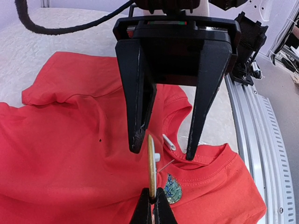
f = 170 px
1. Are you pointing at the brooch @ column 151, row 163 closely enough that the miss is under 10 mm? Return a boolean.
false
